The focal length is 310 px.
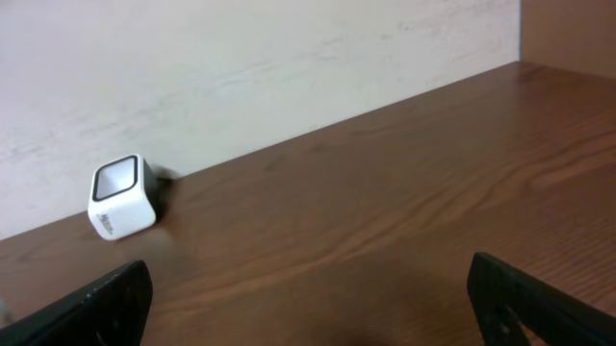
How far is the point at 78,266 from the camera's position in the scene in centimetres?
44.9

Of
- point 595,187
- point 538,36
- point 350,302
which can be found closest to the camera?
point 350,302

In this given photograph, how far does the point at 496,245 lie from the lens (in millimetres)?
280

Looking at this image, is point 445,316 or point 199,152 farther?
point 199,152

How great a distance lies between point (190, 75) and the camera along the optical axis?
1.726 ft

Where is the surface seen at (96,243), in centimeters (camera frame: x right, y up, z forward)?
(-32.9, -11.4, 48.9)

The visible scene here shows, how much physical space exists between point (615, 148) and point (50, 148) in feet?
2.662

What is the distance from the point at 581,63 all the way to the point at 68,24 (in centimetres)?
80.1

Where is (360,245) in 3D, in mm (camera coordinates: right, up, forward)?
(58, -77, 327)

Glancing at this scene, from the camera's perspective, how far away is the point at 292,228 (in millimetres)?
383

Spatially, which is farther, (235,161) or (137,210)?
(235,161)

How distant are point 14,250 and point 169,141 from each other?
332 mm

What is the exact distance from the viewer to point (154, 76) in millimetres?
518

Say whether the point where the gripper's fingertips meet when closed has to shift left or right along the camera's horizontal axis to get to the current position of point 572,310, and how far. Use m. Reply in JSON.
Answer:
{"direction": "right", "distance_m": 0.053}

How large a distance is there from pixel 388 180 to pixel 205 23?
37.5 cm

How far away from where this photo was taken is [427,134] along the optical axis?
0.476m

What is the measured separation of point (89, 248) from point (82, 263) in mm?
36

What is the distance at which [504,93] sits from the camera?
51.3 centimetres

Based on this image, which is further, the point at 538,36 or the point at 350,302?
the point at 538,36

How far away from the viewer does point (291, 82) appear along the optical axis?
0.558m

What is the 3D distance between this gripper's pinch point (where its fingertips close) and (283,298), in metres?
0.224

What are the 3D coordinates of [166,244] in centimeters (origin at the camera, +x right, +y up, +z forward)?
(-19.2, -10.2, 43.3)

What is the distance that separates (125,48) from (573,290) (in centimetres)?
62.1

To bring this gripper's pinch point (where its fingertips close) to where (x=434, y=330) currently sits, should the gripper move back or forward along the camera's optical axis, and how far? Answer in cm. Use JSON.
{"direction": "forward", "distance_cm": 14.0}

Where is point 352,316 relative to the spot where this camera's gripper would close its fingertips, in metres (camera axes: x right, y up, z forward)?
(0.040, -0.088, 0.169)

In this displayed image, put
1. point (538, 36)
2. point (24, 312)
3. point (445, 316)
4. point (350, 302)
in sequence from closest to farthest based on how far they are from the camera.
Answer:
point (445, 316), point (350, 302), point (24, 312), point (538, 36)

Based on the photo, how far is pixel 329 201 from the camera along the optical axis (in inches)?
16.00
